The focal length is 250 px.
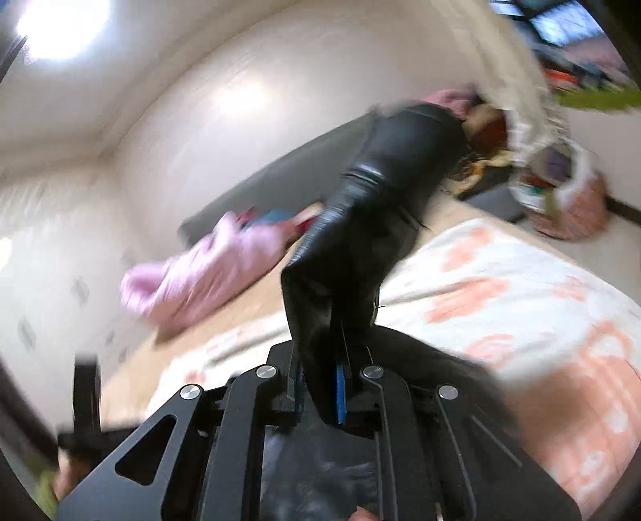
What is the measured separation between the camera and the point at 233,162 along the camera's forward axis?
6.939 ft

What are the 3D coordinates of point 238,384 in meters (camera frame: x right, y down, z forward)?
(-0.025, 0.038, 0.068)

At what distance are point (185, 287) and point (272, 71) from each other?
2067 mm

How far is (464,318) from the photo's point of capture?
31.7 centimetres

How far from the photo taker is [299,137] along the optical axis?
6.441 ft

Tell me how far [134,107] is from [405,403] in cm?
325.9

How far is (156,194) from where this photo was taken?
91.99 inches

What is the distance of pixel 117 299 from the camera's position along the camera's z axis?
1.925 meters

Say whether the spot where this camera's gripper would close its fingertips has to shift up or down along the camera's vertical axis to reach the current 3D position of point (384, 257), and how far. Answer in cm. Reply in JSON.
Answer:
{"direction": "up", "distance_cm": 3.9}

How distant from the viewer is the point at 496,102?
990 mm

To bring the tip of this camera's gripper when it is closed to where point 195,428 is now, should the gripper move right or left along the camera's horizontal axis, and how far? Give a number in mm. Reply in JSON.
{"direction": "left", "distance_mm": 35}

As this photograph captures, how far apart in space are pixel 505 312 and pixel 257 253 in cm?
112.2

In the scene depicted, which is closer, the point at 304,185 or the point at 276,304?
the point at 276,304

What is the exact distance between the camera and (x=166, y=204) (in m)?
2.364

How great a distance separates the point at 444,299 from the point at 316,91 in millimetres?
2146

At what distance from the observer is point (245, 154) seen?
2.077 metres

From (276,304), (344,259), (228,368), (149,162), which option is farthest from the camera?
(149,162)

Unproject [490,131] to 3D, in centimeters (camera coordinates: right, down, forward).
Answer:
(104.8, -81.2, 106.8)

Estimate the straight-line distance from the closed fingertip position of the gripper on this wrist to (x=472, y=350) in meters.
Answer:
0.249

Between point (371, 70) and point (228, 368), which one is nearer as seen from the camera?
point (228, 368)

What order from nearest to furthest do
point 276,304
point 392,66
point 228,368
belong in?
point 228,368 → point 276,304 → point 392,66

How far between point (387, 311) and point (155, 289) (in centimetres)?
120.9

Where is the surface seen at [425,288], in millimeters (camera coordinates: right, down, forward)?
(201, 45, 432)

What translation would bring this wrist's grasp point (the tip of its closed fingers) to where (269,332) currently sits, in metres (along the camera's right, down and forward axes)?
(-0.123, 0.131, 0.452)

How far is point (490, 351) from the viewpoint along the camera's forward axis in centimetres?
23.9

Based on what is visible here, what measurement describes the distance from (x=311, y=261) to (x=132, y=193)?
340.5 cm

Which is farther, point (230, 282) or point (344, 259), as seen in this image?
point (230, 282)
